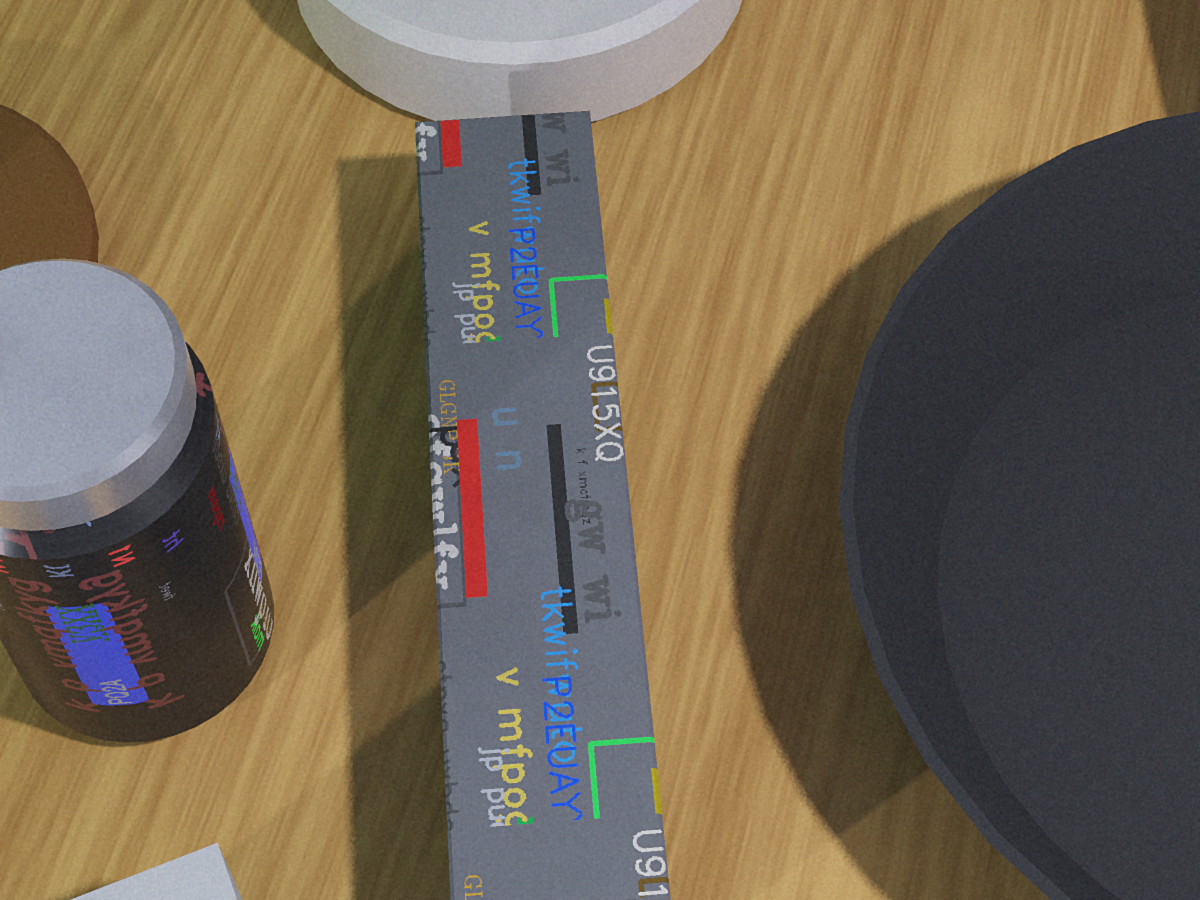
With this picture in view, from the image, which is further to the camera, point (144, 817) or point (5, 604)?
point (144, 817)

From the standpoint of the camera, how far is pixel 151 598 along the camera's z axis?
0.429 meters

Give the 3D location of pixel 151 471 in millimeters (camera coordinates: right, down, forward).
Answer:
(-86, 4, 402)

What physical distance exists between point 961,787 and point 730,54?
0.246 meters

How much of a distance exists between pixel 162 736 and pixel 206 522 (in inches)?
2.93

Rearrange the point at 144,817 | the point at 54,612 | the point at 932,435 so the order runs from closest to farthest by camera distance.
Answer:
1. the point at 54,612
2. the point at 144,817
3. the point at 932,435

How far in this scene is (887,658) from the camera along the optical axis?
0.447 metres

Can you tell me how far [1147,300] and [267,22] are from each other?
0.257m

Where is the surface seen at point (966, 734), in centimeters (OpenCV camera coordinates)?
(8.2, 6.4, 47.2)

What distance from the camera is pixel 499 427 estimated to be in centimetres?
48.3

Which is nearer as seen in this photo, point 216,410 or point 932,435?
point 216,410

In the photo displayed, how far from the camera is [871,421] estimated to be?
0.482m

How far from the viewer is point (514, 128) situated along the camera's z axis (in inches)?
20.83

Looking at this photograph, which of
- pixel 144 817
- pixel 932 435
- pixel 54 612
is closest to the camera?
pixel 54 612

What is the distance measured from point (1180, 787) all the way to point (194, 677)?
222mm

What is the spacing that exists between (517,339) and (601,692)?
0.093 m

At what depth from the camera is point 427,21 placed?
55.5 centimetres

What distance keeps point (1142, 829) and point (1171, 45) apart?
23.9 centimetres

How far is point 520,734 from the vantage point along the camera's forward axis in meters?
0.443

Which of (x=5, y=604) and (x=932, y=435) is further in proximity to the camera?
(x=932, y=435)

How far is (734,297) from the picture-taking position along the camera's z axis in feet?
1.807

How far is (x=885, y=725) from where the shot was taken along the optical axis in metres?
0.487

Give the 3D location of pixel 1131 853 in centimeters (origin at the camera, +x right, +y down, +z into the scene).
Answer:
(11.8, 8.9, 46.7)
